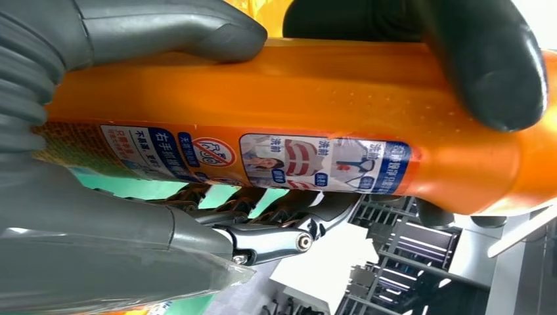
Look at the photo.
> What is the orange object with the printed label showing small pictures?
A plastic bottle
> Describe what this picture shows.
A dark robotic hand is close to an orange bottle with a printed label, with another jointed mechanical part and a wire rack or grille in the background.
> What's the depth of the bottle at 315,85 in this frame?
10.7 cm
> I want to know how far the point at 215,112 is from the camera.
11.2 cm
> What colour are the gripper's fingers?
The gripper's fingers are dark grey to black.
